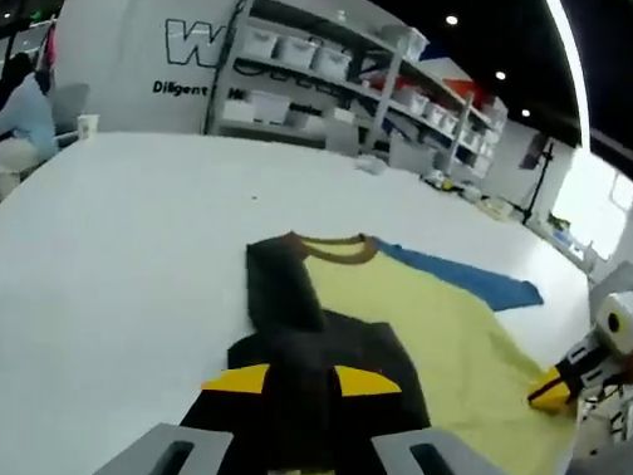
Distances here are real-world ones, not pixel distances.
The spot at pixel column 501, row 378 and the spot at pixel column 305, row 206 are 40.9 cm apart.
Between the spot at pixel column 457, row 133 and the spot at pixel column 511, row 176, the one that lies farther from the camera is the spot at pixel column 511, row 176.
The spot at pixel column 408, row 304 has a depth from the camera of 29.2 cm.
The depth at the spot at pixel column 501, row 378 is 21.1 cm.
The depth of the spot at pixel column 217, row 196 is 41.6 cm.
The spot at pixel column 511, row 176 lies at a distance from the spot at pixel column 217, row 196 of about 597.2 cm.
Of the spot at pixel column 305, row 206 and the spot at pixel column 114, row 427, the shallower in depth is the spot at pixel column 114, row 427.
